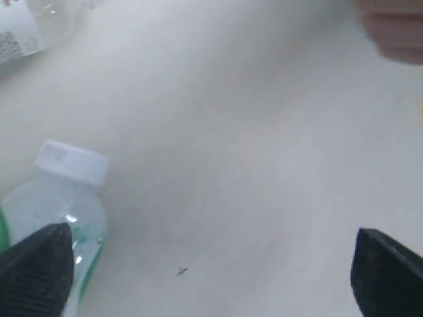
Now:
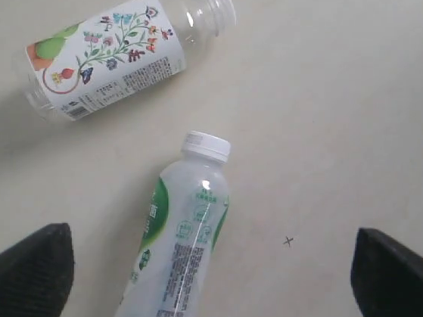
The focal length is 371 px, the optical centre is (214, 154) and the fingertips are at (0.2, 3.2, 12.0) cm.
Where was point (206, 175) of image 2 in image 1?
[70, 204]
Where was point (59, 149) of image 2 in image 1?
out of view
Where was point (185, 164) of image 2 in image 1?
[39, 188]
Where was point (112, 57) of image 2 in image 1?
out of view
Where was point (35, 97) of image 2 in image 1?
out of view
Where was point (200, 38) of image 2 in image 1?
[66, 10]
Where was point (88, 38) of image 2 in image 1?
out of view
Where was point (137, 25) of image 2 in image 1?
out of view
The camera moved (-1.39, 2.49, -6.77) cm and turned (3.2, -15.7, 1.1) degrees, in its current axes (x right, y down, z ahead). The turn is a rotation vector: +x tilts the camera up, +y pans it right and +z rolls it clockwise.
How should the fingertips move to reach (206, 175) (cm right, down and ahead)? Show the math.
Same point in image 1: (70, 204)
Lens distortion: small
Corrected for the turn = (70, 204) rotated by (-3.2, 15.7, -1.1) degrees = (179, 223)
Parallax in y = 223 - 175 = 48 px
Pixels from centre = 223 - 154 = 69 px
Depth = (focal length · move down - pixels from centre · move ahead) / parallax = (371 · 2.49 - 69 · (-6.77)) / 48 = (923.79 - (-467.13)) / 48 = 1390.92 / 48 = 29.0 cm
Right of the camera = (x - centre x) · depth / focal length = (206 - 214) · 29.0 / 371 = -0.6 cm
Down from the camera = (y - centre y) · depth / focal length = (175 - 154) · 29.0 / 371 = 1.6 cm
From the fingertips = (right, down, depth) - fingertips = (-0.6, 1.6, 29.0) - (0.2, 3.2, 12.0) = (-0.8, -1.6, 17.0) cm
If I closed now, would that point be between the fingertips? no
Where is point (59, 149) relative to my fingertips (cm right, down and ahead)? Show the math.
Same point in image 1: out of view, so can't triangulate
Depth by eye ≈ 34.2 cm
Right of the camera ≈ -14.1 cm
Down from the camera ≈ -0.4 cm
From the fingertips = (right, down, depth) - fingertips = (-14.1, -0.4, 34.2) - (0.2, 3.2, 12.0) = (-14.3, -3.6, 22.2) cm
If I closed now, would that point be between the fingertips? no
